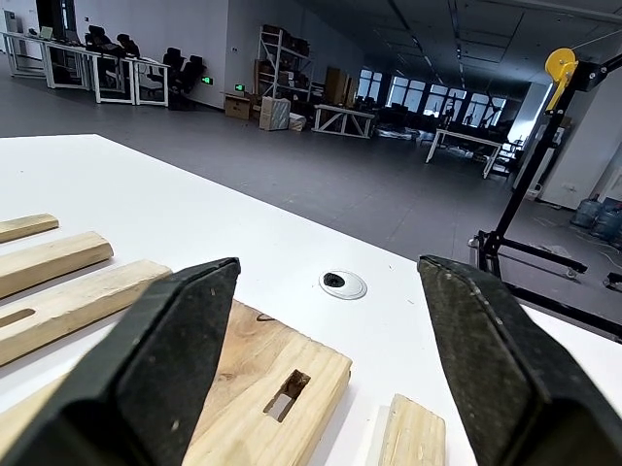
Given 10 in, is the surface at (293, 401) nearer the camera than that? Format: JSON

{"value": true}

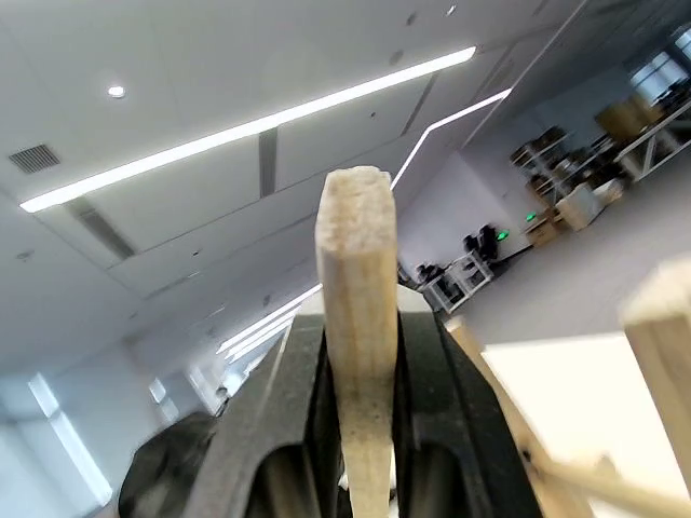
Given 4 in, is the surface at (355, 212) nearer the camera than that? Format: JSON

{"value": true}

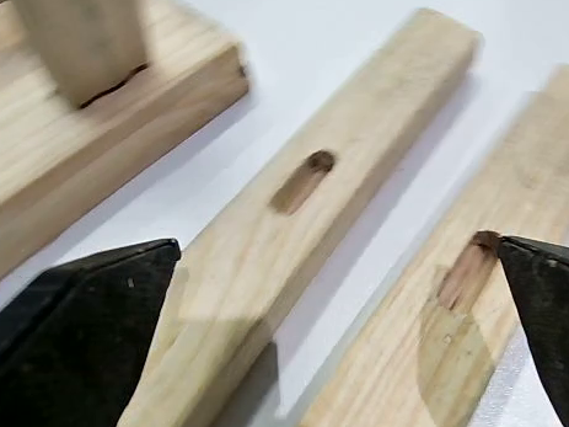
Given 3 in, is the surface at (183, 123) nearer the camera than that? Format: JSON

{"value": false}

